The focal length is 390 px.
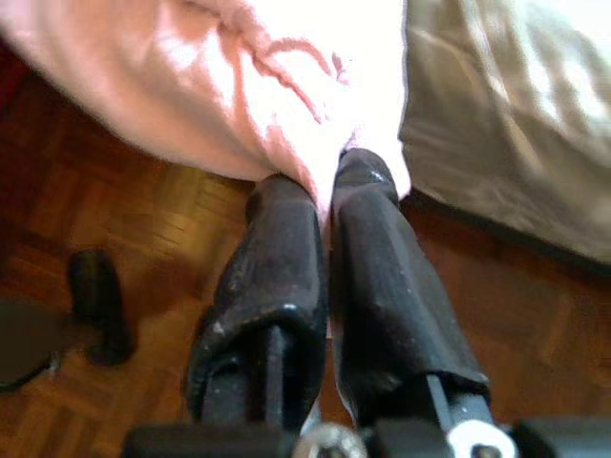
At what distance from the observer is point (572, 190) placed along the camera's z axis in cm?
33.8

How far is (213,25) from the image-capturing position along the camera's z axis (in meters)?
0.087

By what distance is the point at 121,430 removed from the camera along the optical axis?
65.9 cm

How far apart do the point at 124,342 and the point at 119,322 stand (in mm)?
35

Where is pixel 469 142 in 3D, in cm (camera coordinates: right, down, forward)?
(14.1, -7.1, 31.9)

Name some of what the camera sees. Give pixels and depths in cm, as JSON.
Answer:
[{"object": "blanket", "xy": [285, 76], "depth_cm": 8.1}]

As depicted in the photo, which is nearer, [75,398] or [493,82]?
[493,82]

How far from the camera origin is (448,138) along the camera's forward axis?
32.4 centimetres

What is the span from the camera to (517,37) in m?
0.260

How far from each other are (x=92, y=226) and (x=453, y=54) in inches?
24.78

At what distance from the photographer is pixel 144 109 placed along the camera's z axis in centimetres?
10.4

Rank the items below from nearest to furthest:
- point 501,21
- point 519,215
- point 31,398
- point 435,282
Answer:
point 435,282, point 501,21, point 519,215, point 31,398

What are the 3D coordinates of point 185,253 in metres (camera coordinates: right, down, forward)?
(-0.204, 0.047, 0.666)

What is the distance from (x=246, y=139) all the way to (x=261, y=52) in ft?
0.063

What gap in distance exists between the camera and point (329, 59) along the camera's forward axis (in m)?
0.086

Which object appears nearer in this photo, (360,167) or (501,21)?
(360,167)

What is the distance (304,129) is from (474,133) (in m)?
0.274

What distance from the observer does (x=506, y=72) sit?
0.879 feet
